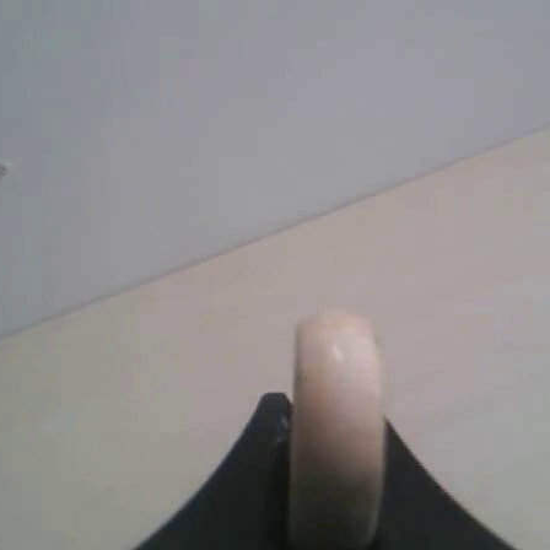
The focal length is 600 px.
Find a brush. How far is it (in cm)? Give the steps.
Location: (339, 362)
Edge pixels: (289, 449), (384, 452)
Size in the image = sqrt((384 - 289)^2 + (452 - 449)^2) = 95 px
Physical size: about 1.3 cm
Depth = focal length * physical size / size in the image = 600 * 1.3 / 95 = 8.2 cm
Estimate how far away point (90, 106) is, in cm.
39.9
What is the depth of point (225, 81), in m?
0.42
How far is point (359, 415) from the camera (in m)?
0.08
